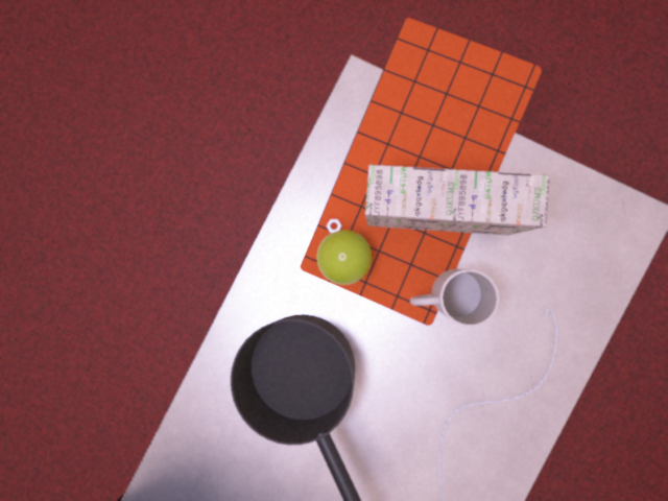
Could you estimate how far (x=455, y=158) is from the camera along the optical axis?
734mm

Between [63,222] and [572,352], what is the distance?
1482 mm

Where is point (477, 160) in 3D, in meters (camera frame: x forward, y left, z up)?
(0.731, -0.218, 0.137)

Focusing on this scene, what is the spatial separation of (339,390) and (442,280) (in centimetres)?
23.3

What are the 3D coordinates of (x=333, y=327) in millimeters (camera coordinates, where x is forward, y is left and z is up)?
(719, 1, -114)

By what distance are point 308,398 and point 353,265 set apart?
0.23m

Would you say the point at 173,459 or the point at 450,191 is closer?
the point at 450,191

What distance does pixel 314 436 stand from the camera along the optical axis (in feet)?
2.14

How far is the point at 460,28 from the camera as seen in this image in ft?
4.71

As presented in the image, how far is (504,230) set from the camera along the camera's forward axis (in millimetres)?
640

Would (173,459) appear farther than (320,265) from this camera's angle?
Yes

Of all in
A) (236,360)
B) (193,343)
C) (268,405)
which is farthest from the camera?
(193,343)

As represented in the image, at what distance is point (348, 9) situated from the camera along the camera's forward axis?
1.47 meters

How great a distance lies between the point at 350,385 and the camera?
735mm

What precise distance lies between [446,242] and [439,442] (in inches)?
11.81

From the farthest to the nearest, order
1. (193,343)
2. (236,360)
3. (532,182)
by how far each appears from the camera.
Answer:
(193,343) > (236,360) > (532,182)

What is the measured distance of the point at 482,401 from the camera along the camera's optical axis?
0.72 meters

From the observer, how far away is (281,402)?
0.74m

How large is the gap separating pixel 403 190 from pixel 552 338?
34.5cm

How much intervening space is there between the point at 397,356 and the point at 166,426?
1.250 ft

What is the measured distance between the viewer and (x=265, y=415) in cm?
71.0

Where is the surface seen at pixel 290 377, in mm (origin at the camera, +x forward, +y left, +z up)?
(743, 67, -196)
